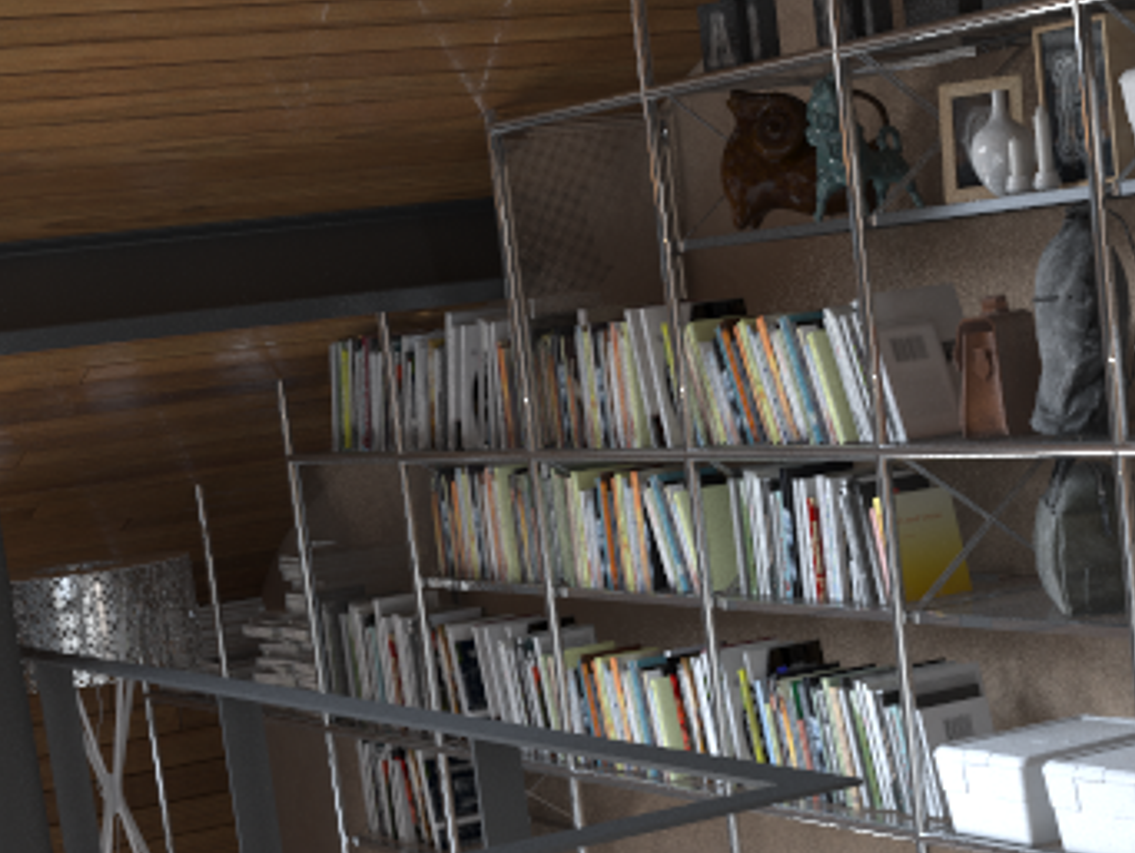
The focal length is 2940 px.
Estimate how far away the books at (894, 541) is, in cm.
454.0
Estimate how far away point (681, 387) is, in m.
4.931
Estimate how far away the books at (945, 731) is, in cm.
455.6
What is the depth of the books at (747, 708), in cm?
495.9
